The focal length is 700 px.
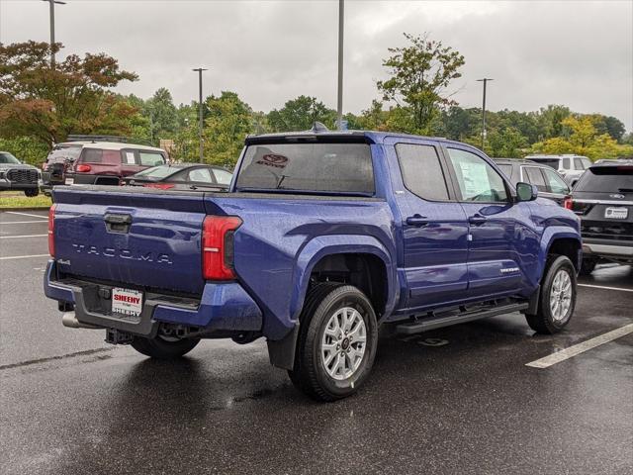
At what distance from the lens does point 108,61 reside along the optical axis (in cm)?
2759

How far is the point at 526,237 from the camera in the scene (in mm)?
6652

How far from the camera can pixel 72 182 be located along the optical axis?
19.5 metres

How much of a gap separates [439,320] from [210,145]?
4707 cm

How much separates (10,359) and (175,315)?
2.27m

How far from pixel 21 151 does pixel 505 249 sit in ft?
129

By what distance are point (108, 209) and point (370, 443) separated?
2.26 metres

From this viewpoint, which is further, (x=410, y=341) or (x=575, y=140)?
(x=575, y=140)

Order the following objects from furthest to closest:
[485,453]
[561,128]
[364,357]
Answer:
1. [561,128]
2. [364,357]
3. [485,453]

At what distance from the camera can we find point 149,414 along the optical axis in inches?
179

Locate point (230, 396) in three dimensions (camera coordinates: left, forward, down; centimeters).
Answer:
(60, 494, 112)

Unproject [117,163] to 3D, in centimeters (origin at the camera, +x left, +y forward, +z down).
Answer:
(568, 1997, -210)

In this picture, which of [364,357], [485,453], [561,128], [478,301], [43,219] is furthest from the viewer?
[561,128]

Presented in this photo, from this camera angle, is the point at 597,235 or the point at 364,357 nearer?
the point at 364,357

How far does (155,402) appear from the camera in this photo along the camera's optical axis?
4.79m

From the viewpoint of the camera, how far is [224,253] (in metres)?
4.13

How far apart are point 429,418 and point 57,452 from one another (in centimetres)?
226

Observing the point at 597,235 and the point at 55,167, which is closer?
the point at 597,235

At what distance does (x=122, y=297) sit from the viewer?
4621 millimetres

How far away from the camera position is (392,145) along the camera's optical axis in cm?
555

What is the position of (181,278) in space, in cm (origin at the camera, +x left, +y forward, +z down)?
(82, 428, 25)

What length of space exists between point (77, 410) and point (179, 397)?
2.23 ft

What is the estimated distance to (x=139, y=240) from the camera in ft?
14.6
